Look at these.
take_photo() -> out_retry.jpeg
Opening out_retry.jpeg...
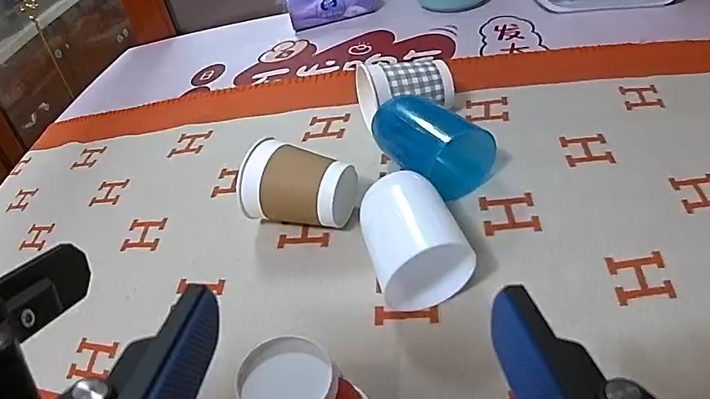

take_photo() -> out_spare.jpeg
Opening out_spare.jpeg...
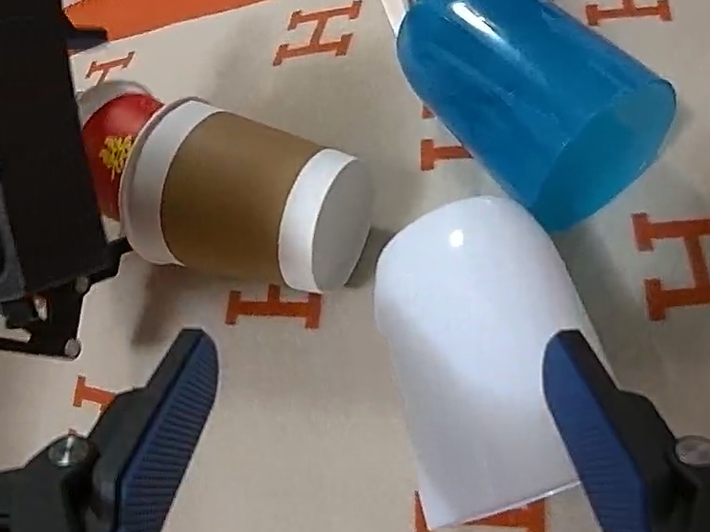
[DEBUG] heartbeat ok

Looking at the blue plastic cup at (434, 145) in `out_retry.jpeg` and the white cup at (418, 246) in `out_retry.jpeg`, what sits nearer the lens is the white cup.
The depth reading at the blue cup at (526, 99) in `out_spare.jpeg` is 7.1 inches.
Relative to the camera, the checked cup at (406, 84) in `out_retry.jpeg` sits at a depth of 18.5 inches.
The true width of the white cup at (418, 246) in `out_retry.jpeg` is 2.5 inches.
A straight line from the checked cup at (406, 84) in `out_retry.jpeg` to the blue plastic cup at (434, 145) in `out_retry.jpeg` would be 4.2 inches long.
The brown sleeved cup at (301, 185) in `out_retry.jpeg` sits 15.4 inches from the camera.
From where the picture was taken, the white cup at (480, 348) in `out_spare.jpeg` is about 5.6 inches away.
